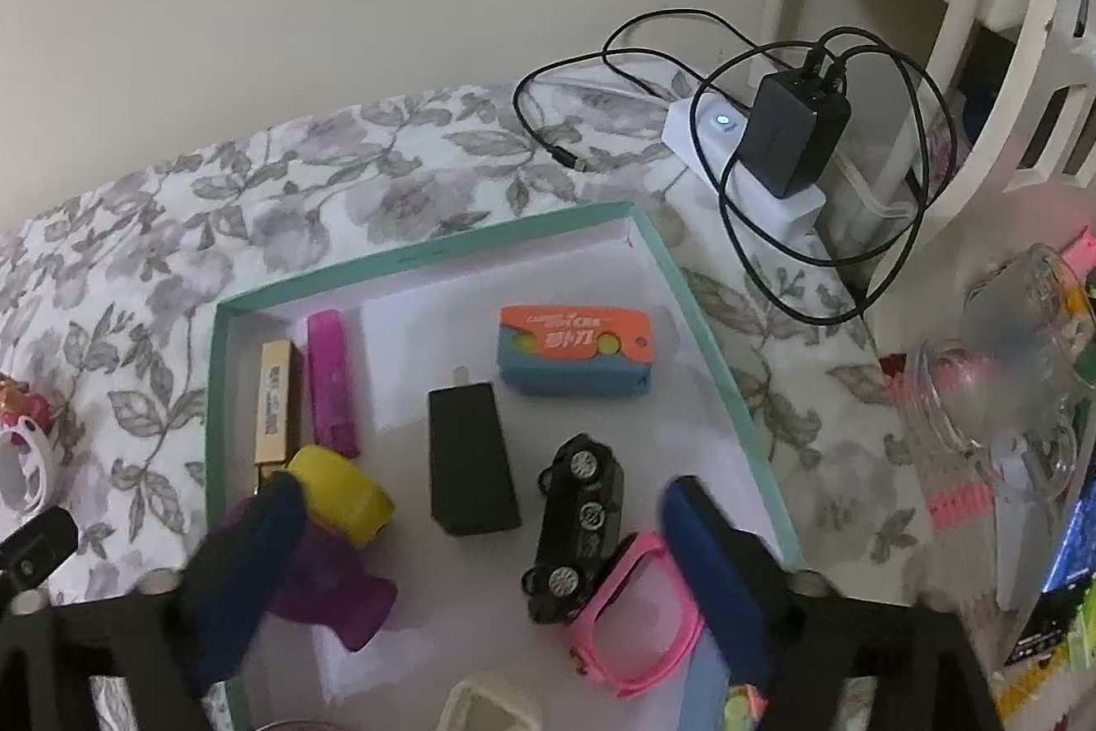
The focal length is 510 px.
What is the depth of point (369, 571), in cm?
19.5
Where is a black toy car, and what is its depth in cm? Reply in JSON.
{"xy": [579, 524], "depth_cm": 16.9}
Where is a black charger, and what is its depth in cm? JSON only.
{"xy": [790, 134], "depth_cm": 21.2}
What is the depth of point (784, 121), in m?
0.211
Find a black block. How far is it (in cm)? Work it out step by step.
Location: (471, 458)
Edge pixels: (428, 461), (505, 445)
Span in the image = √((505 − 428)² + (461 − 445)²) = 79 px
Actual span ≈ 2.8 cm
Depth = focal length × actual span ÷ span in the image = 510 × 2.8 ÷ 79 = 18.1 cm
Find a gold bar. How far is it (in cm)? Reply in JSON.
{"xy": [276, 408], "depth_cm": 21.8}
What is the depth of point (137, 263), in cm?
31.0
